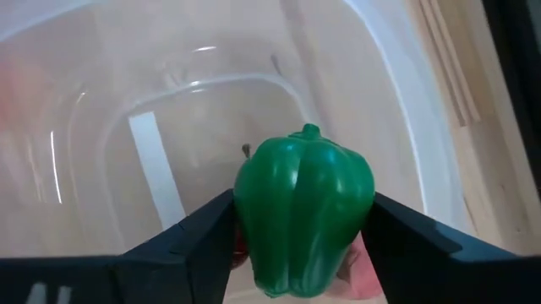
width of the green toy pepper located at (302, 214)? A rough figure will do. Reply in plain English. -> To fit around the green toy pepper located at (302, 214), the fingers should spread 4 cm.
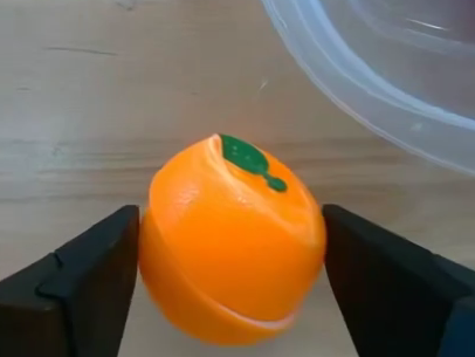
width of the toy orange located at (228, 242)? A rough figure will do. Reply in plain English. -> To fit around the toy orange located at (228, 242), the fingers should spread 5 cm.
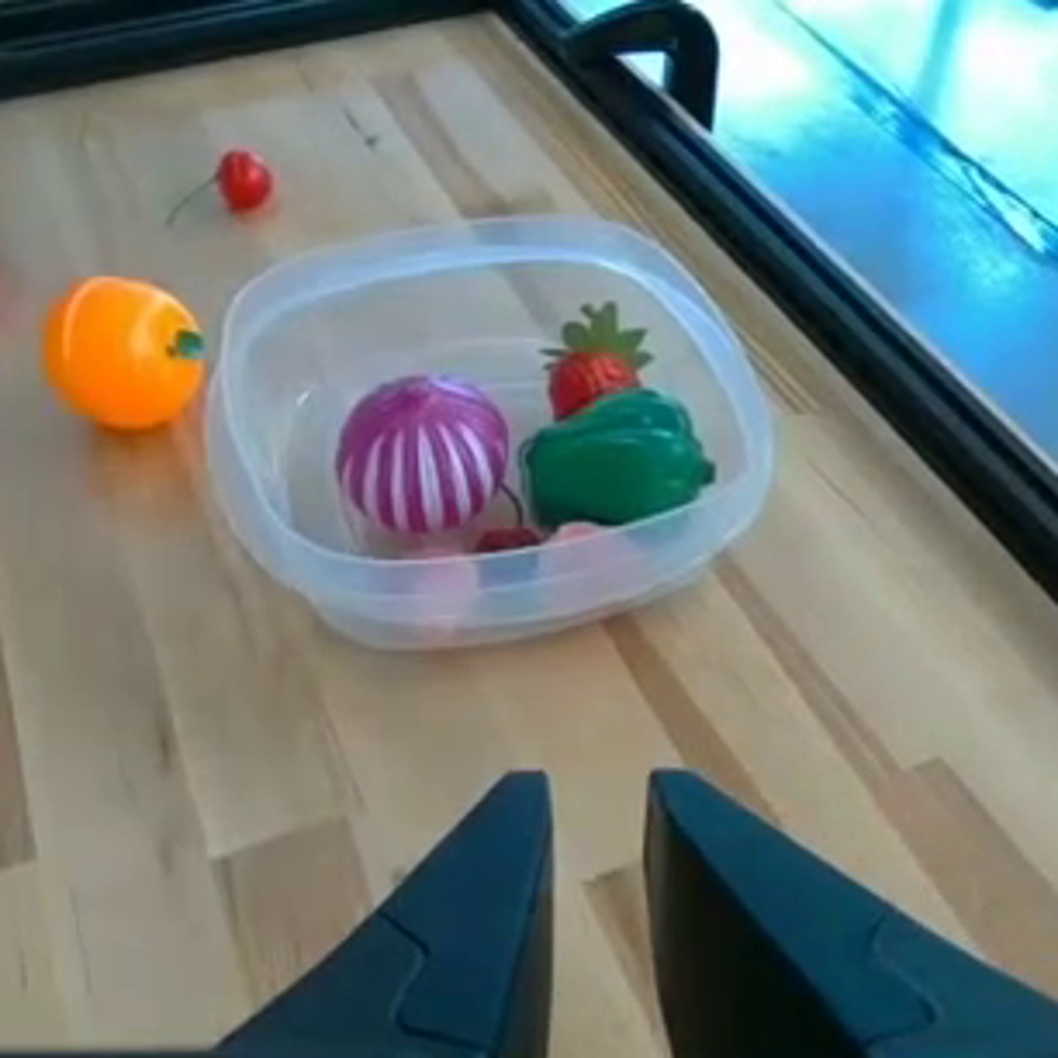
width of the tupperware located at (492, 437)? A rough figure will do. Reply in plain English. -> To fit around the tupperware located at (492, 437), the fingers should spread 18 cm.
